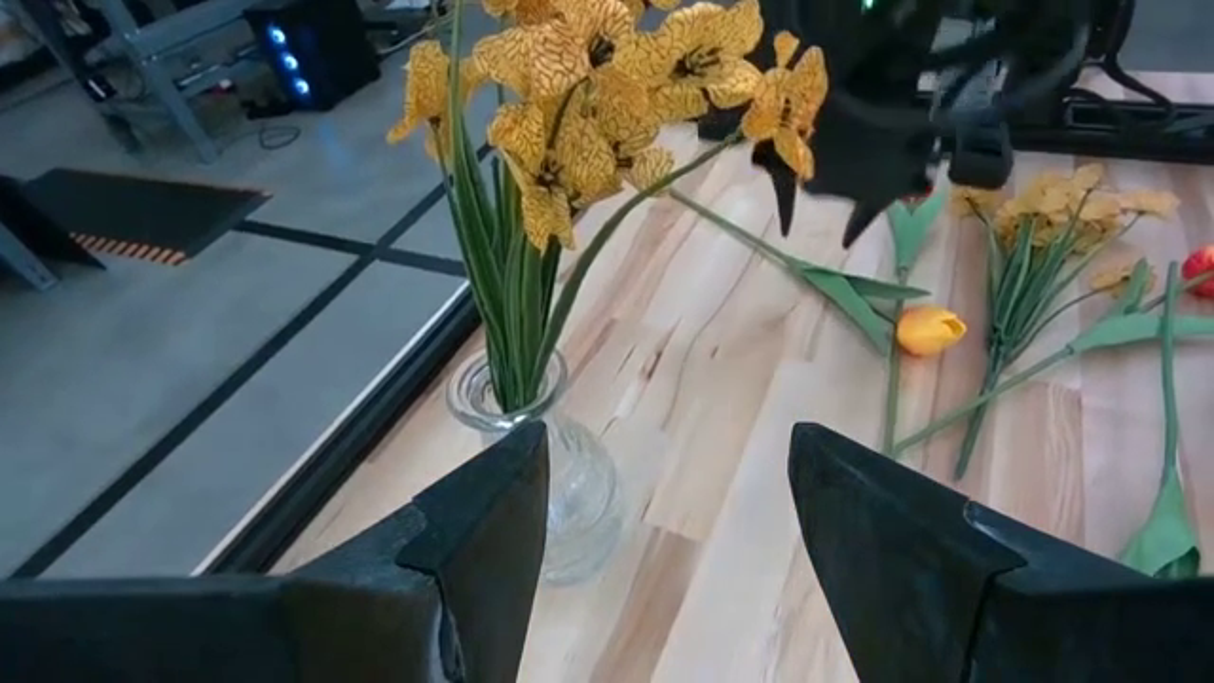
Width of the bloom at (x=930, y=323) please. Answer in inches. Digits only.
1.6
Between the bloom at (x=930, y=323) and the stem at (x=951, y=418), how far is it? Answer in inches. Digits only.
2.5
